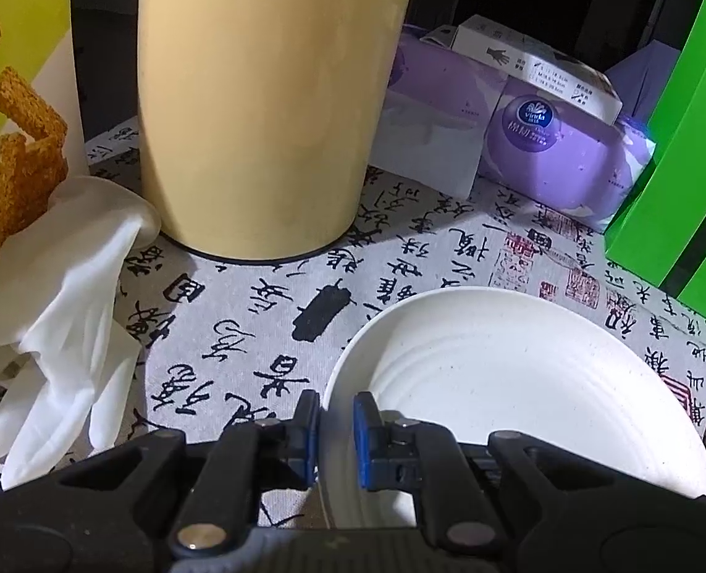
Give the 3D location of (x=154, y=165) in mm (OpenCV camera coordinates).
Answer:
(-109, -67, 230)

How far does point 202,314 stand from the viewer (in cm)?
22.5

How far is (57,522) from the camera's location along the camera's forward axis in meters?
0.051

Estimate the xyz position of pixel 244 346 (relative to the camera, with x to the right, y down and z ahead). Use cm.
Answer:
(-5.3, 2.9, 21.8)

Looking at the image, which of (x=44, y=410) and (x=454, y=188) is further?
(x=454, y=188)

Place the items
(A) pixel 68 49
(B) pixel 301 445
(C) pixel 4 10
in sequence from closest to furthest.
(B) pixel 301 445, (C) pixel 4 10, (A) pixel 68 49

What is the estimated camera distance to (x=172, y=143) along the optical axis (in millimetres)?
214

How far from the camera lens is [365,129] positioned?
0.244m

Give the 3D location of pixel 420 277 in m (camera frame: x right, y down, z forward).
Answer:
(0.042, -0.006, 0.281)

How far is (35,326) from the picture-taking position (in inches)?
5.94

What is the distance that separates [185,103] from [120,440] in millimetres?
156

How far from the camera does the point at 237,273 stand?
25.1cm

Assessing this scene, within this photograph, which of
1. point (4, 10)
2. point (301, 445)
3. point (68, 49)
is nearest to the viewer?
point (301, 445)

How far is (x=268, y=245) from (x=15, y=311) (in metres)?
0.139

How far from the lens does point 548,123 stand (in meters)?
0.331

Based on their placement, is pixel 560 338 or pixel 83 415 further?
pixel 560 338

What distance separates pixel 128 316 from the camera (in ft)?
0.704

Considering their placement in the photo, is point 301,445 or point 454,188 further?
point 454,188

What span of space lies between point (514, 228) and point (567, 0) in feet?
14.179

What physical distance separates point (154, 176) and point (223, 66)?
83 millimetres

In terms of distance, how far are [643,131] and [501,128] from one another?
131 mm

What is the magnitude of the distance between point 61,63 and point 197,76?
0.091 m

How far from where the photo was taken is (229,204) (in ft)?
0.758
